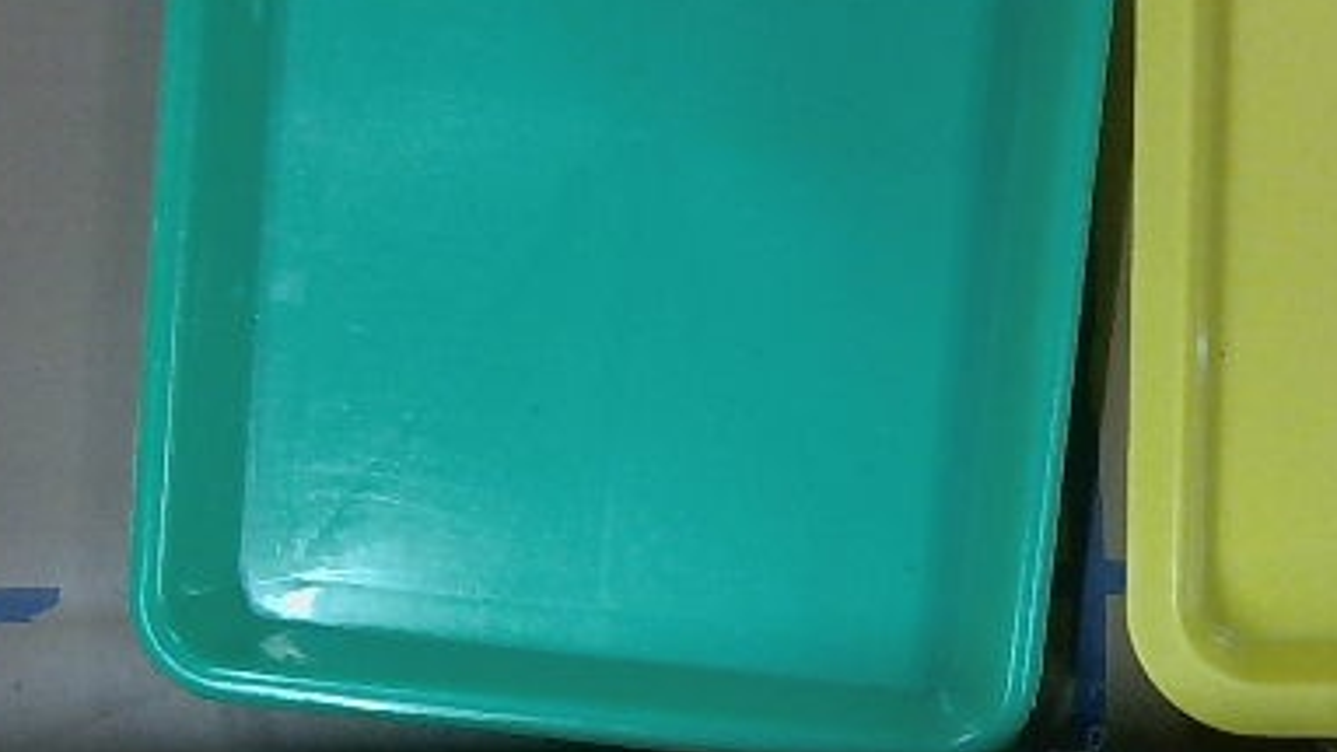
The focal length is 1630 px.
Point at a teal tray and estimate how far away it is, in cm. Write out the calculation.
Location: (624, 176)
Opposite edges: (158, 212), (1079, 280)
Size in the image = √((1079 - 158)² + (280 - 212)²) = 924 px
Real size ≈ 25.0 cm
Distance from the camera = focal length · real size / size in the image = 1630 · 25.0 / 924 = 44.1 cm
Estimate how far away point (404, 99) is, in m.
0.458
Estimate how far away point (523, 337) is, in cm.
46.3
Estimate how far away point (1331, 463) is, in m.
0.456
